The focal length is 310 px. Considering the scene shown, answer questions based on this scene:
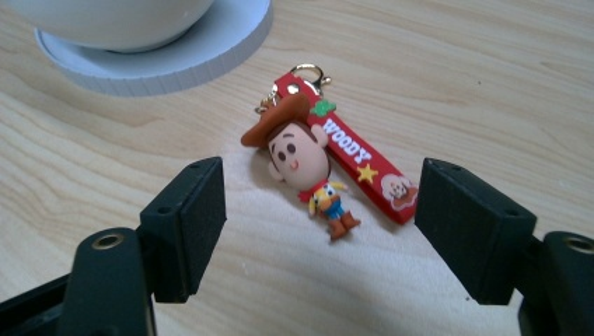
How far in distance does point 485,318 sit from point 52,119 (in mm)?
255

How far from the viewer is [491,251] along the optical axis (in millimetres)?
69

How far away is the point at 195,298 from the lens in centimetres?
13.3

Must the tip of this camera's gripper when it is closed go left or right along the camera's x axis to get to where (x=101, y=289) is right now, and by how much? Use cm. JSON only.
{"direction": "left", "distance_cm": 4.2}

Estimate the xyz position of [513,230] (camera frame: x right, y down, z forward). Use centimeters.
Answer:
(4.8, 1.4, 6.6)

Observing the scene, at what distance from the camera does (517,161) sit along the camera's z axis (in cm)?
16.9

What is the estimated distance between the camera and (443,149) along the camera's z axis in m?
0.173

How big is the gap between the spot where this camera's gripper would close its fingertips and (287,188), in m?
0.050

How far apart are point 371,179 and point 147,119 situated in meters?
0.137

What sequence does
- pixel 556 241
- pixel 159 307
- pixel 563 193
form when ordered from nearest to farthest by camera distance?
pixel 556 241 < pixel 159 307 < pixel 563 193

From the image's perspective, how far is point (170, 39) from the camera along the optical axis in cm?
19.1

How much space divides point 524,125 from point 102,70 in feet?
0.853

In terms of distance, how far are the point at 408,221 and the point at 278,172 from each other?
0.070 m

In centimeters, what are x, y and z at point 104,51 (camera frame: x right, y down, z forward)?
(-12.5, -7.6, 19.7)

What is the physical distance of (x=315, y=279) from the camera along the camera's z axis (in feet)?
0.451

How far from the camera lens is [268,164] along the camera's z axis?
6.60 inches

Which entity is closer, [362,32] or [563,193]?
[563,193]

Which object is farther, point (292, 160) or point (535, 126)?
point (535, 126)

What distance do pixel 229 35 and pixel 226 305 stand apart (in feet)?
0.542

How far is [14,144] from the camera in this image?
0.577ft

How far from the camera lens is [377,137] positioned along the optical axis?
17.6 cm

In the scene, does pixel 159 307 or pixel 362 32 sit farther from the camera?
pixel 362 32

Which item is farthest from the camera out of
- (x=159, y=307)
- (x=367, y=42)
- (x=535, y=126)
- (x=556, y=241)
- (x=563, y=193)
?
(x=367, y=42)

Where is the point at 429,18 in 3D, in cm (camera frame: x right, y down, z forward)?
(10.3, -11.5, 23.4)

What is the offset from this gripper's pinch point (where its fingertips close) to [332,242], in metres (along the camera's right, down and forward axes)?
(0.008, 0.029, 0.033)

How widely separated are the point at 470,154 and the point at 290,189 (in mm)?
103

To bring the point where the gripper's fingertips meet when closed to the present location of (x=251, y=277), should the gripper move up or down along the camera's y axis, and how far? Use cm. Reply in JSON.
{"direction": "down", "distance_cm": 4.3}
